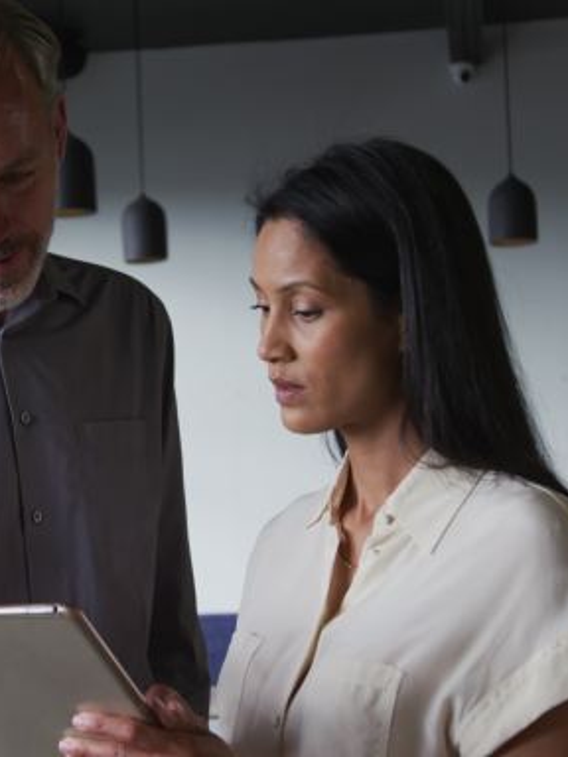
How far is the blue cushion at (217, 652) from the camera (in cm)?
743.4
